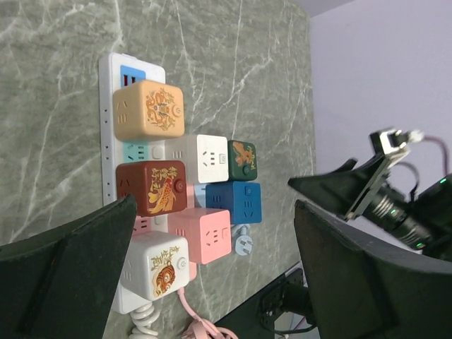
If you index the photo as a matrix with rows counted from the top, does the plug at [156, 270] sit in a later row than the brown cube at [156, 183]?
(A) no
(B) yes
(B) yes
Suppose I mirror this picture across its horizontal axis. Would the plug then appear on the right or left?
(A) left
(B) right
(A) left
